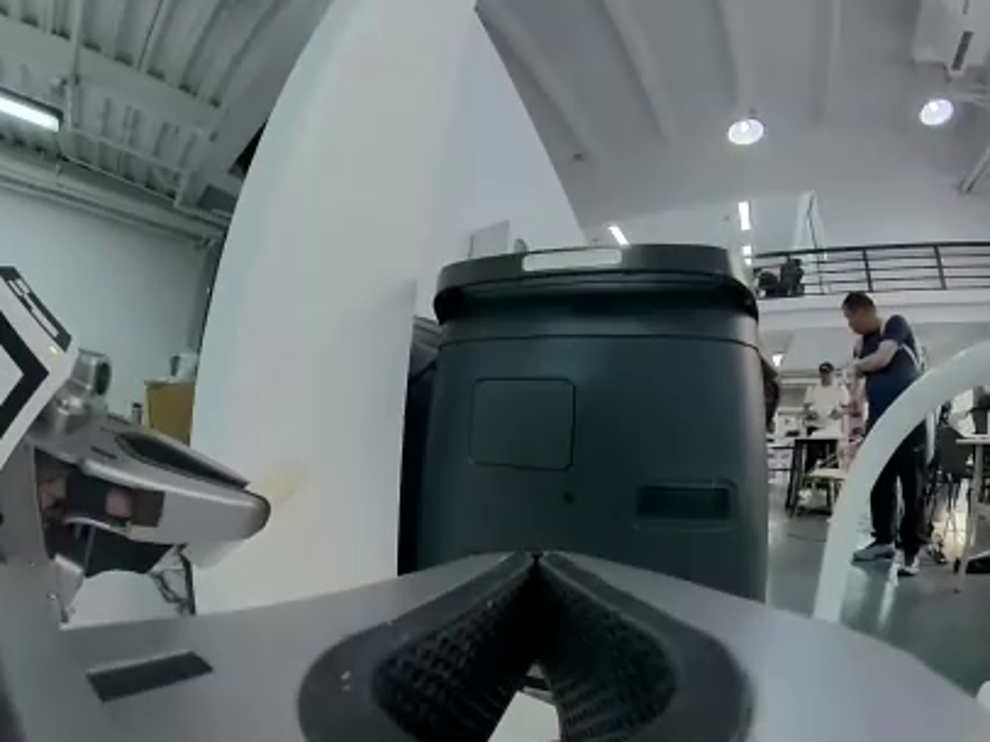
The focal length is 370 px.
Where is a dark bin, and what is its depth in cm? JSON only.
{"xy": [596, 401], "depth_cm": 48.7}
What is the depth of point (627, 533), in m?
0.448
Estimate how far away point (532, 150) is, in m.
2.757
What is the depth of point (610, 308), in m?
0.504
